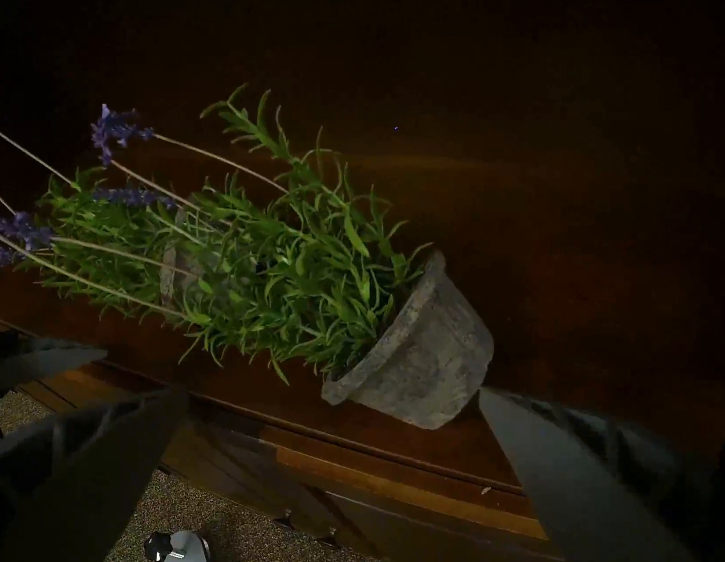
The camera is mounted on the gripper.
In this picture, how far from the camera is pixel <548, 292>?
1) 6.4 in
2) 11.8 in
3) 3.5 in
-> 2)
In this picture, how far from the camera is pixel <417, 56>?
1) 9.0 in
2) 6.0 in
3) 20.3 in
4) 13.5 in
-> 4)
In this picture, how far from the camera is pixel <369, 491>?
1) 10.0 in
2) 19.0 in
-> 1)
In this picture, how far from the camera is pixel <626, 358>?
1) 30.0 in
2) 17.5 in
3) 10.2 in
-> 3)
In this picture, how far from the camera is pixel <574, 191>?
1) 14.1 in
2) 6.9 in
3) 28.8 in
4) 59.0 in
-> 1)
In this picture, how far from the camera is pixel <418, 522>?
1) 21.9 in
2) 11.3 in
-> 2)
